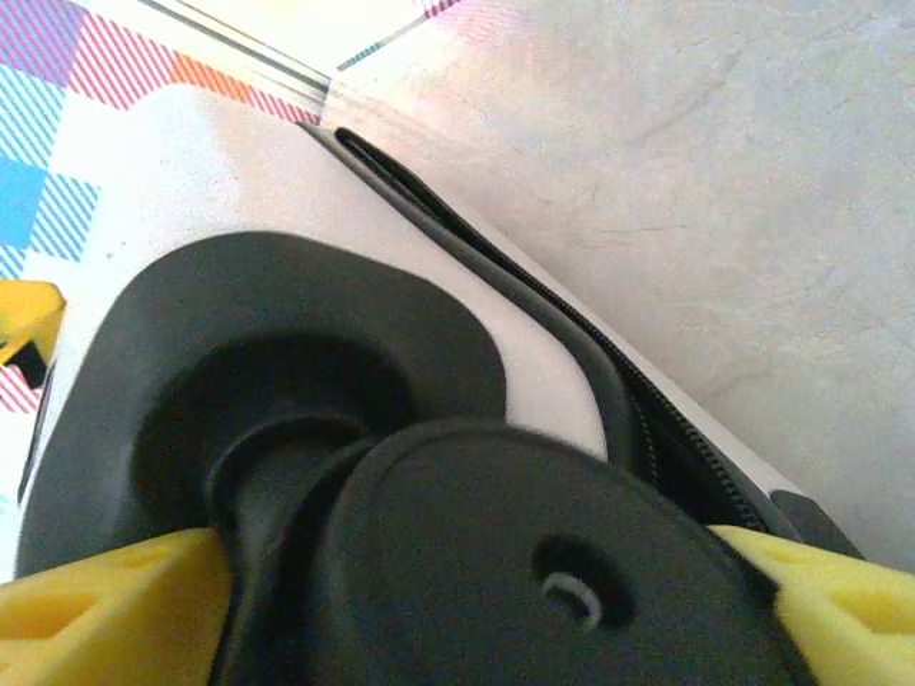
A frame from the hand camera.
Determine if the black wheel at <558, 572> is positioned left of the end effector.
no
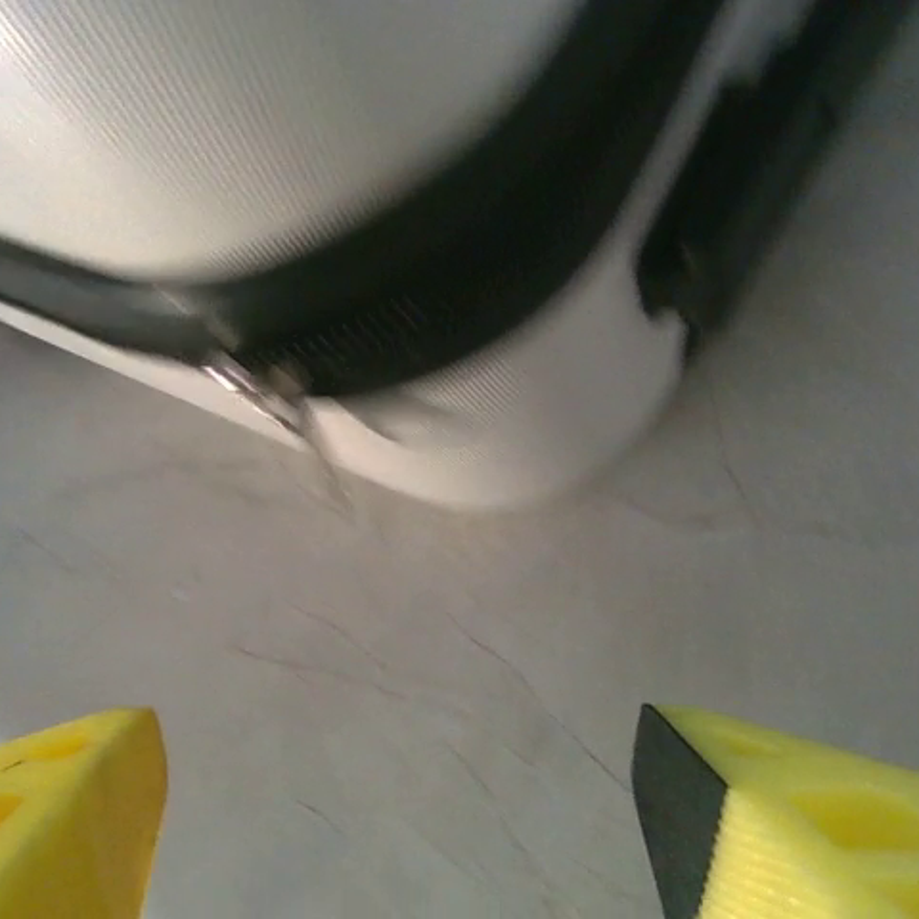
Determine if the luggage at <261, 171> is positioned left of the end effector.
yes
